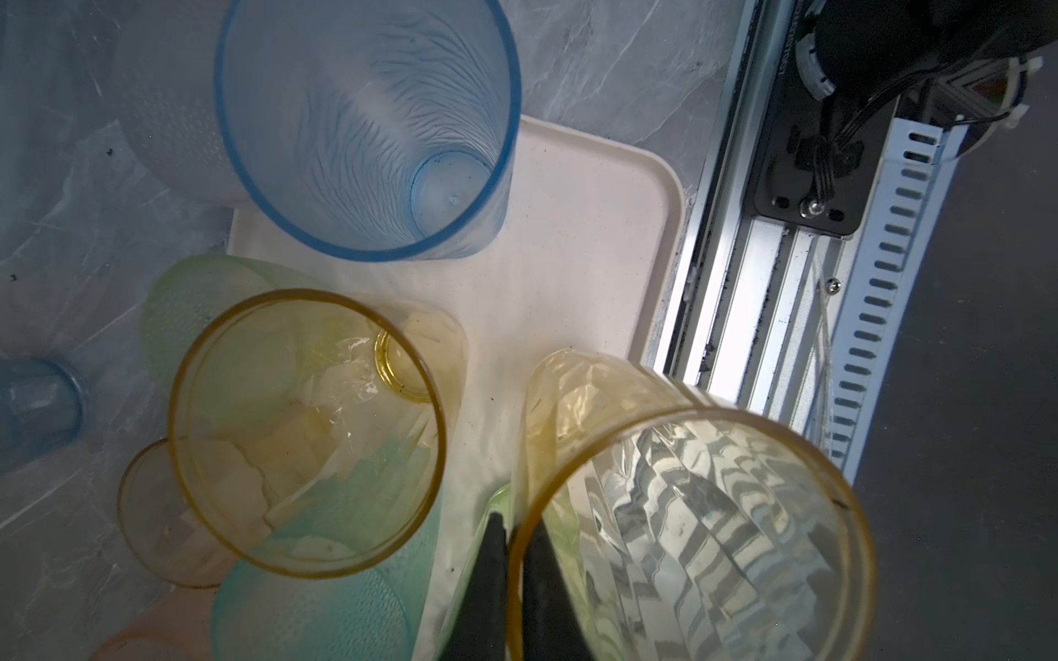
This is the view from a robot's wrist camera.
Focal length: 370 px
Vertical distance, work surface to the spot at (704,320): 0.000 m
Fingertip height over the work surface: 0.160 m
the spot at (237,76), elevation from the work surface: 0.142 m
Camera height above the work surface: 0.248 m
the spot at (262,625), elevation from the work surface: 0.114 m
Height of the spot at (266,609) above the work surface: 0.114 m
